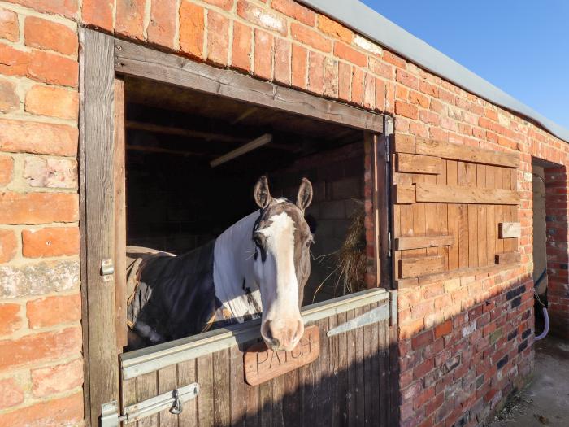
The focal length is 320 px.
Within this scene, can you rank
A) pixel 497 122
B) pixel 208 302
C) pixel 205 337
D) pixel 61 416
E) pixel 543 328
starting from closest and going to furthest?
pixel 61 416 < pixel 205 337 < pixel 208 302 < pixel 497 122 < pixel 543 328

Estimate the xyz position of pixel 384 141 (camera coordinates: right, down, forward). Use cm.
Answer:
(71, -52, 226)

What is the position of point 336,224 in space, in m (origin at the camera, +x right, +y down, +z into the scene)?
(0.67, 0.13, 4.00)

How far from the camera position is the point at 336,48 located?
1.95 m

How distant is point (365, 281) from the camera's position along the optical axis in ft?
9.24

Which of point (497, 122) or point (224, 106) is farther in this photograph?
point (497, 122)

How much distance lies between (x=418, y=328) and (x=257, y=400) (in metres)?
1.47

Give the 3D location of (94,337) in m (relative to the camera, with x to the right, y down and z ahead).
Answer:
(-0.71, 0.47, 1.18)

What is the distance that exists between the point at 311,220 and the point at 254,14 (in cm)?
176

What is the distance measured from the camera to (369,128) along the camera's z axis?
85.0 inches

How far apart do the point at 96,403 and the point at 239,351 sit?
2.09ft

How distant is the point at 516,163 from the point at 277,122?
95.0 inches

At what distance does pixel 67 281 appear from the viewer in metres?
1.12

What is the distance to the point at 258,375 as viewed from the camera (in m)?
1.65

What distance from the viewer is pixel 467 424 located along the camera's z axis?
300 centimetres

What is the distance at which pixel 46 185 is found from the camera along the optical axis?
1090mm

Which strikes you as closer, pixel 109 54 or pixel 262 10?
pixel 109 54

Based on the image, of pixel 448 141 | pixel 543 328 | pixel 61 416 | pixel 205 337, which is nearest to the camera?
pixel 61 416

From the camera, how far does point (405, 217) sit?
2.29 meters

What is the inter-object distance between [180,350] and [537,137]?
4.76 meters

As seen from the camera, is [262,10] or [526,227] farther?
[526,227]

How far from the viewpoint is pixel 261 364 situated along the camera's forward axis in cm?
167

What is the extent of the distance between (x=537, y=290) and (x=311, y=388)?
6743 millimetres
